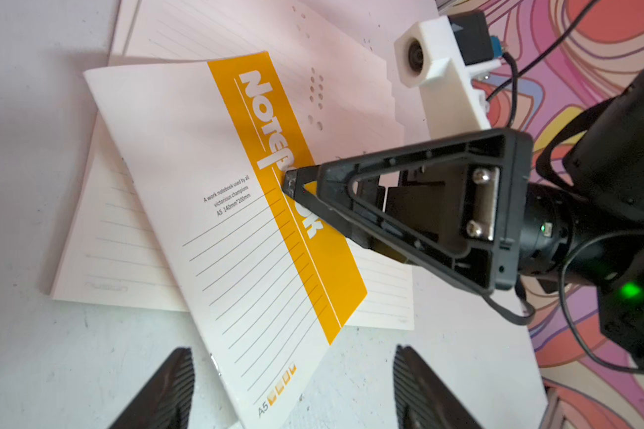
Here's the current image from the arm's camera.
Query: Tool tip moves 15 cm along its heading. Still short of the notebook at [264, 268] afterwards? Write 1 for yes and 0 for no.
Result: 0
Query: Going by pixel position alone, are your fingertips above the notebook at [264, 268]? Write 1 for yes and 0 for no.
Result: 0
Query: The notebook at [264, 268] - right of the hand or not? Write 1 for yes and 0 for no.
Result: 0
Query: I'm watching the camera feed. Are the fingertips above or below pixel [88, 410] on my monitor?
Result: above
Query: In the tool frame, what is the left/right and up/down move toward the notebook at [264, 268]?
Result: left: 1.8 cm, down: 6.0 cm
